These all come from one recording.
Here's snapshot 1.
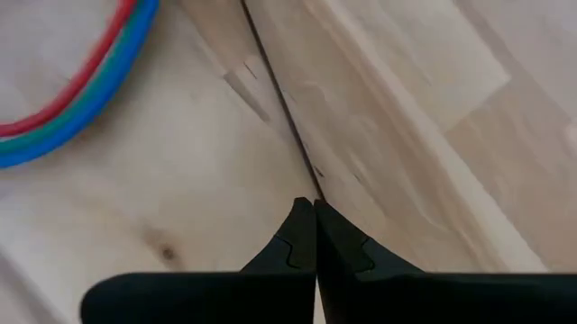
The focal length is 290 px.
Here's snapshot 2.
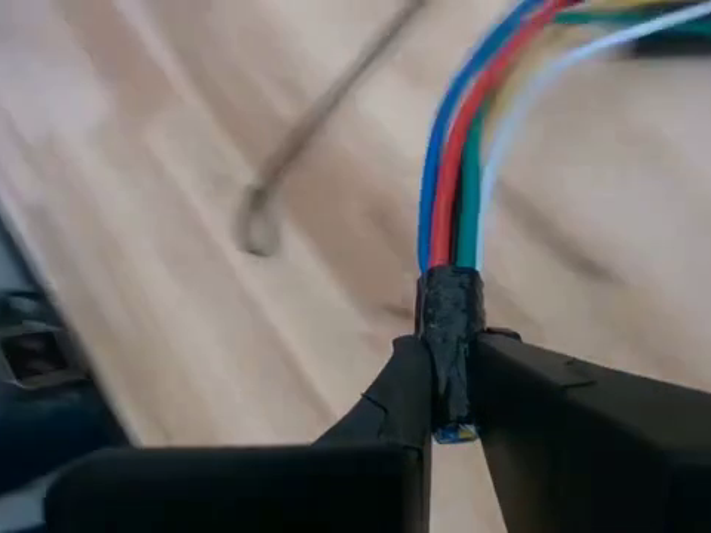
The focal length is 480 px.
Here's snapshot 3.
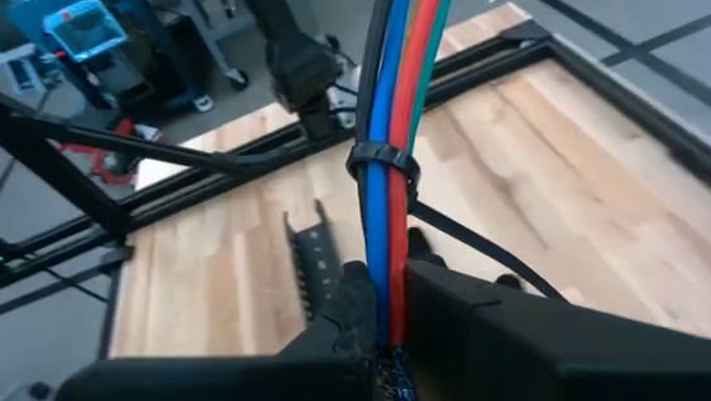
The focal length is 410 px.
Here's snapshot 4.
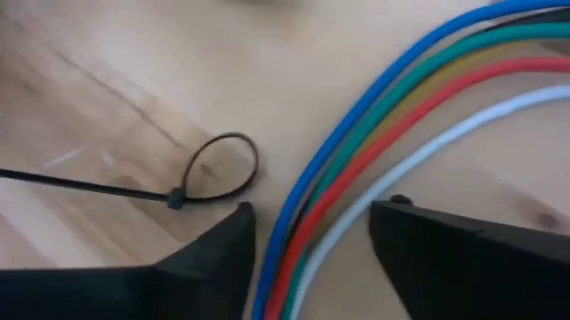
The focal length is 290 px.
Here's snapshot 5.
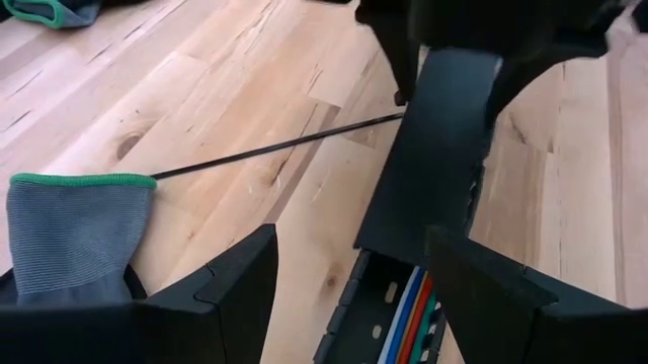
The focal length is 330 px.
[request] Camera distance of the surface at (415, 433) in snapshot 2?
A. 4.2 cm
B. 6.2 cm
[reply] B
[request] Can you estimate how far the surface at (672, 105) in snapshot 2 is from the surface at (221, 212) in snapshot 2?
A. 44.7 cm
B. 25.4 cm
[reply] B
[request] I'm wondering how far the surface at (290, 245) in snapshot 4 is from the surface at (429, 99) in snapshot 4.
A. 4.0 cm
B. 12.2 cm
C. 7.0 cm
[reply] C
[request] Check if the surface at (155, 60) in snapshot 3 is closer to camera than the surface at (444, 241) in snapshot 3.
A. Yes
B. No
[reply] B
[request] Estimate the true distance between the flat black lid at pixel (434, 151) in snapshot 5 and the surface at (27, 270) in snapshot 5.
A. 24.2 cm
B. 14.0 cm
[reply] A
